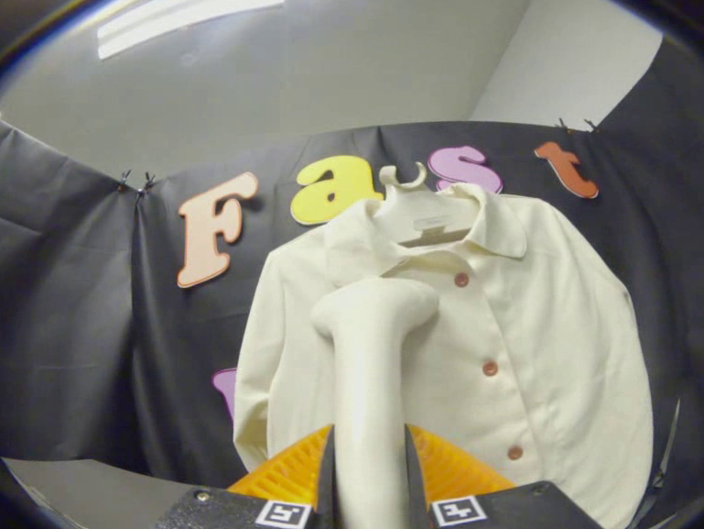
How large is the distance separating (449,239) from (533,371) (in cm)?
18.4

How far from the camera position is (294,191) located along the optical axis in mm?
788

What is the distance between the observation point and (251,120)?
182.2 cm

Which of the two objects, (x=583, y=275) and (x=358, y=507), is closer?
(x=358, y=507)

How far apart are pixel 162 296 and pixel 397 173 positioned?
745mm

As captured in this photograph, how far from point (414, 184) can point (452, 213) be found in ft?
0.234

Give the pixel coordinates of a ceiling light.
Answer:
(194,2)

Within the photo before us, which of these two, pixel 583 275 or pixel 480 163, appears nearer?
pixel 583 275

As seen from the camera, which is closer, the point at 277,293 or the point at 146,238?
the point at 277,293

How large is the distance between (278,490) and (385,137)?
1006 millimetres

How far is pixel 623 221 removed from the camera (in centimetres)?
64.1

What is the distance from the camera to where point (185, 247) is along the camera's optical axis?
0.733 metres

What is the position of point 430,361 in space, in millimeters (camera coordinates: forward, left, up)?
(244, -69, -97)

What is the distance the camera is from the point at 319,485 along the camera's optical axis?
7.6cm

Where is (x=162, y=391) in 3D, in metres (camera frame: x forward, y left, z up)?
(0.568, 0.478, -0.333)

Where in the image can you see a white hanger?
(407, 209)

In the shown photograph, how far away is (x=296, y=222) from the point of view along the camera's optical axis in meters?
0.735

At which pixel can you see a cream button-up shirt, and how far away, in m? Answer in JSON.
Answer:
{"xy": [542, 360], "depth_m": 0.232}

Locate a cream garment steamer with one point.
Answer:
[368, 369]

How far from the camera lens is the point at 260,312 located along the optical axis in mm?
294

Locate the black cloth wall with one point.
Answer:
(48,305)

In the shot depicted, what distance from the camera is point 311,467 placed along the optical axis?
91 mm
